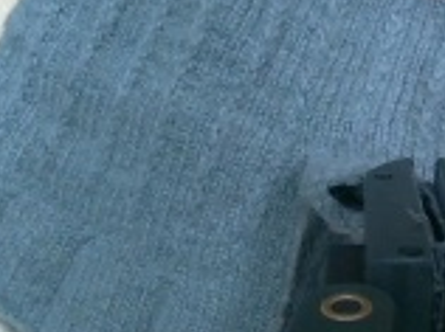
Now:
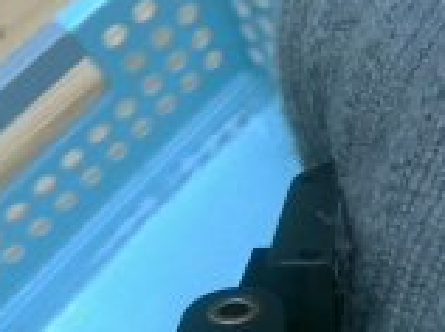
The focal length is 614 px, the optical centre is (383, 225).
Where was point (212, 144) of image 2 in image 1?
out of view
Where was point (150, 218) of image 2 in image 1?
out of view
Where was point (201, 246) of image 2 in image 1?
out of view
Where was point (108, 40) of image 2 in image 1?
out of view
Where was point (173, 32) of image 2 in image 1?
out of view
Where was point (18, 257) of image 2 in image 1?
out of view
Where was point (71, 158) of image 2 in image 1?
out of view
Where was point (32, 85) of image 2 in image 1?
out of view
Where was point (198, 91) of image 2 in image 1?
out of view
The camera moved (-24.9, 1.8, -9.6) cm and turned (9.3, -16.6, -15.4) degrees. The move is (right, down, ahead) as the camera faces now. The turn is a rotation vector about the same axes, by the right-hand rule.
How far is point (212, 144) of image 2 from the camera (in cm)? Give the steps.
Same point in image 1: out of view, so can't triangulate
Estimated depth: about 29.4 cm
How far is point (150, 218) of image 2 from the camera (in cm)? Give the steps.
Same point in image 1: out of view, so can't triangulate
Estimated depth: about 28.2 cm
